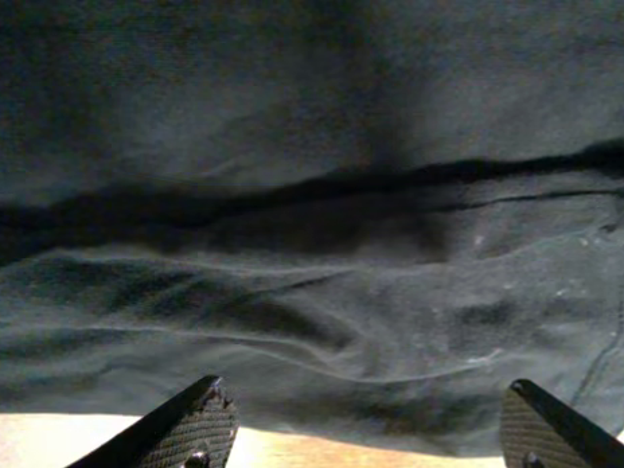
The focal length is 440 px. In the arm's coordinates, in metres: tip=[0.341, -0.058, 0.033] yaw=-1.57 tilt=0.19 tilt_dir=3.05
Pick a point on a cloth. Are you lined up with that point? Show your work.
Cloth: at (377, 207)
Spot straight below the gripper: (368, 275)
Gap right in the picture ≈ 0.002 m
Gap up in the picture ≈ 0.024 m
Picture right, in the arm's axes = (cos(yaw), sin(yaw)) = (cos(-1.57), sin(-1.57)) = (0.001, -1.000)
Picture up, in the arm's axes = (-sin(yaw), cos(yaw)) = (1.000, 0.001)
Move = gap right × picture right + gap up × picture up = 0.002 × (0.001, -1.000) + 0.024 × (1.000, 0.001) = (0.024, -0.002) m
New position = tip + move = (0.341, -0.058) + (0.024, -0.002) = (0.365, -0.060) m
Length of the move = √(0.024² + (-0.002)²) = 0.024 m
Lined up (within 0.02 m)? 0.024 ≥ 0.02, so no
